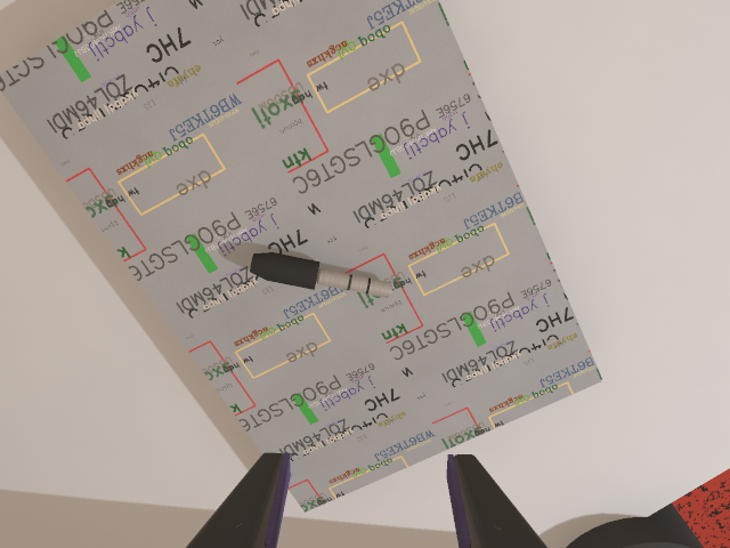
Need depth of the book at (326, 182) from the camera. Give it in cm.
21.8
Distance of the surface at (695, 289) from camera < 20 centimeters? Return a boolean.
false
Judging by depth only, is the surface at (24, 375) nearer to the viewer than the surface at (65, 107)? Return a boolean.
false
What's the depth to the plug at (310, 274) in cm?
21.9
